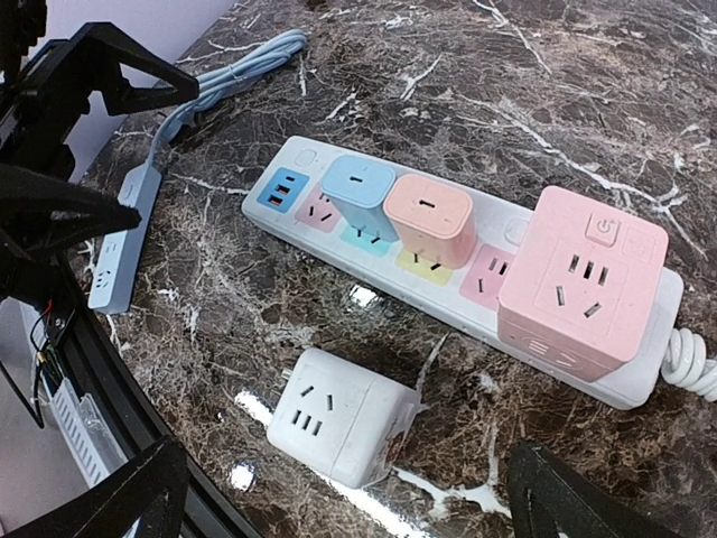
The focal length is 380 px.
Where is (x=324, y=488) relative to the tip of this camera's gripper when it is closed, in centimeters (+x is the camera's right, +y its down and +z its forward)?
(-1.5, 8.3, 11.9)

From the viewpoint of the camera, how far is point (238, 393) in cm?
26.0

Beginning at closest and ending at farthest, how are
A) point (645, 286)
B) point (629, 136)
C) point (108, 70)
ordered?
point (645, 286)
point (108, 70)
point (629, 136)

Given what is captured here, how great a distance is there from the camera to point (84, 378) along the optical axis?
330mm

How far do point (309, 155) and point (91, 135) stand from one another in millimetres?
492

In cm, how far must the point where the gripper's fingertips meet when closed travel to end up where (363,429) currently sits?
7.4

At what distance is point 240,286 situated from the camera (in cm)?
29.7

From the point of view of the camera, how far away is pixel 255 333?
0.275 metres

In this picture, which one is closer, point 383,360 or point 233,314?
point 383,360

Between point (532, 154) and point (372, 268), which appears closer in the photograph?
point (372, 268)

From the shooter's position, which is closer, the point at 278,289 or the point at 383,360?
the point at 383,360

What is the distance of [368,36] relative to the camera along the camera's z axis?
37.6cm

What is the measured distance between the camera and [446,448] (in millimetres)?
198

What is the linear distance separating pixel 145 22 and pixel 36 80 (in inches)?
21.23

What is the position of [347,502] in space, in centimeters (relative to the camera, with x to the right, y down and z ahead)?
(0.0, 14.1, 20.4)

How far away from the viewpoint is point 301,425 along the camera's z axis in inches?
6.93

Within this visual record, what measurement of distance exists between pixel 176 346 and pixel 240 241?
106mm

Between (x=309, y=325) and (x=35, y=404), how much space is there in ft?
1.268

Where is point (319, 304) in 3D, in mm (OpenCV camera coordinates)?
(-20, 24, 265)

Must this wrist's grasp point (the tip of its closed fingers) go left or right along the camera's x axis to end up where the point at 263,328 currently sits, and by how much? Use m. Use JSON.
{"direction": "left", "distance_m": 0.062}

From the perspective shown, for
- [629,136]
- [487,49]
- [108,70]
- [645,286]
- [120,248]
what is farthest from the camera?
[120,248]

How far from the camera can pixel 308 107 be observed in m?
0.356

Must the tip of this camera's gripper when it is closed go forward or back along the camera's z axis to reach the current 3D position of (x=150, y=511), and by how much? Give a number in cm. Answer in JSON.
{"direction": "back", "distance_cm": 1.8}

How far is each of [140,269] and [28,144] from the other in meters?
0.222

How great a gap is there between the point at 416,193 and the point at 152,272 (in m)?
0.281

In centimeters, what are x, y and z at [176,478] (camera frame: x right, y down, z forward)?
(-4.6, 5.6, 8.6)

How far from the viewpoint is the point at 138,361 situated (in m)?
0.309
